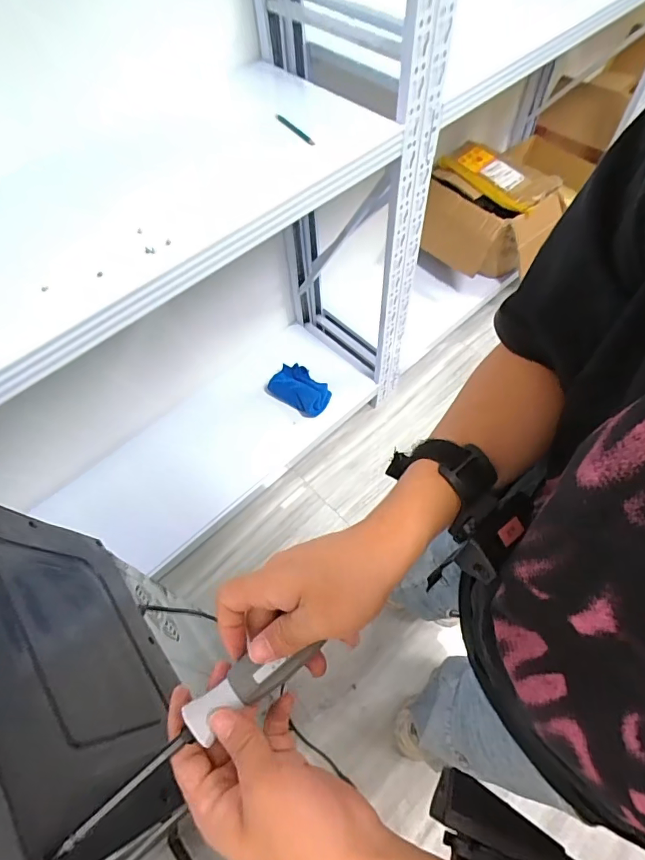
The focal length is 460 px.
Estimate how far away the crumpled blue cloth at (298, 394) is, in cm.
142.8
